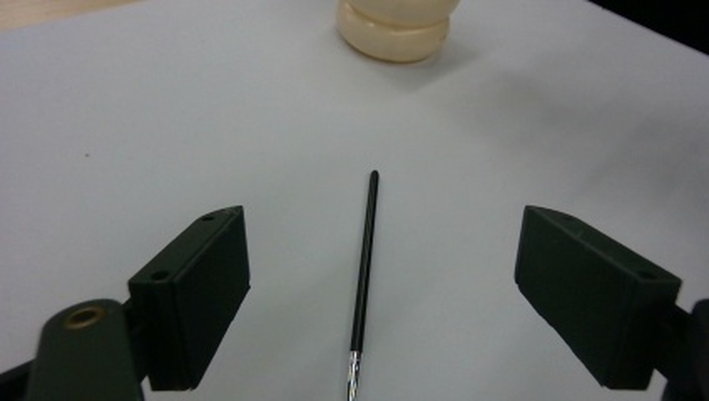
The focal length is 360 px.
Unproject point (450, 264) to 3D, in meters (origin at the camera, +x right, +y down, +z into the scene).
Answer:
(0.053, 0.035, 0.199)

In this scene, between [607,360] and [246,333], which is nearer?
[607,360]

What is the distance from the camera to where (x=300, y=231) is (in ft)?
0.656

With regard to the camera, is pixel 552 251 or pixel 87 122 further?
pixel 87 122

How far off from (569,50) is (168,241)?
1.249 ft

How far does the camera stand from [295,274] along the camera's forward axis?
185 millimetres

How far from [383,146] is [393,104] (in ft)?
0.147

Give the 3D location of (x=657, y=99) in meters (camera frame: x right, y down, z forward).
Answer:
(0.267, -0.089, 0.316)

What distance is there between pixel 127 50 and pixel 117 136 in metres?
0.092

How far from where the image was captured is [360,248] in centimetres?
19.9

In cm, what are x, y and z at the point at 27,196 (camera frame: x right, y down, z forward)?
(-17.4, -0.2, 19.1)

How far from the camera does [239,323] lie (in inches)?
6.60

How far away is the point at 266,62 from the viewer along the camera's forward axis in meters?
0.284

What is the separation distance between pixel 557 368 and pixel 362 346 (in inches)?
3.76

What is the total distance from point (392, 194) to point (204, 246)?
0.156 meters

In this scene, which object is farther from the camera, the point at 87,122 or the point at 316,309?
the point at 87,122

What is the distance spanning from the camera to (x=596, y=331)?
7.4cm

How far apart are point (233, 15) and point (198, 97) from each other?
113 mm

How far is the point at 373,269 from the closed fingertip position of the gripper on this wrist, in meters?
0.084

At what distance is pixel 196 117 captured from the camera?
24.0 centimetres

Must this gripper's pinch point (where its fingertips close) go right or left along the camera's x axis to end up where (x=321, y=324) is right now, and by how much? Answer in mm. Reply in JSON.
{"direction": "left", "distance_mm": 25}

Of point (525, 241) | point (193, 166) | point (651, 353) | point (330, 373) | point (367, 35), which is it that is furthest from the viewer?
point (367, 35)

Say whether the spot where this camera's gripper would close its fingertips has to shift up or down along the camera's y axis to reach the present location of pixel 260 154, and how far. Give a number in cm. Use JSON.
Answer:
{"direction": "up", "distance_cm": 3.7}

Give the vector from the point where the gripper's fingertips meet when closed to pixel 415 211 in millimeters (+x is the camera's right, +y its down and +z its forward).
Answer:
(27, -1, 104)

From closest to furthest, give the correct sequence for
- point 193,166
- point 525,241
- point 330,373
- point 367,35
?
1. point 525,241
2. point 330,373
3. point 193,166
4. point 367,35

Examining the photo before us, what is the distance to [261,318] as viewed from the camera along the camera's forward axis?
0.558ft

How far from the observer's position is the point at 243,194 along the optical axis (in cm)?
21.0
